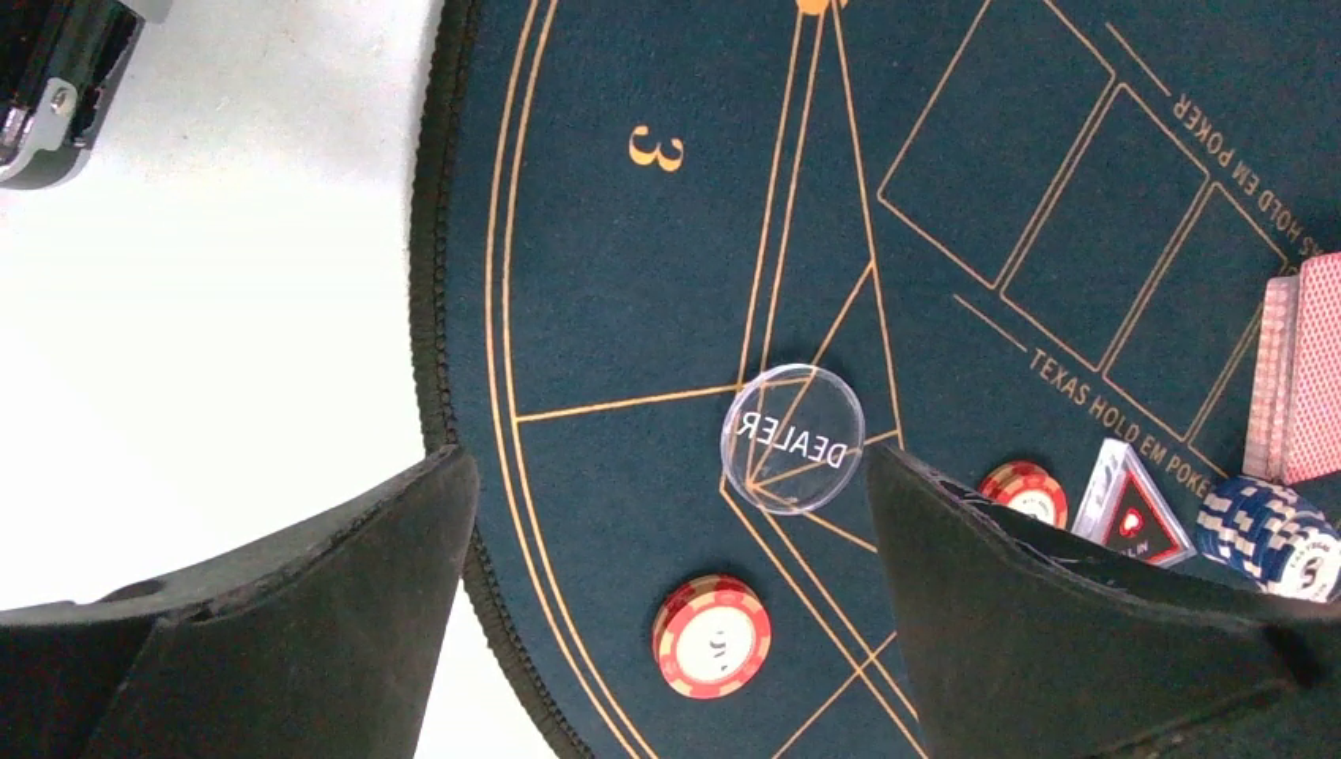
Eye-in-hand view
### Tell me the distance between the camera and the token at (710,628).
22.5 centimeters

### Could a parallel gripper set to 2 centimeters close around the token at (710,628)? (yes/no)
no

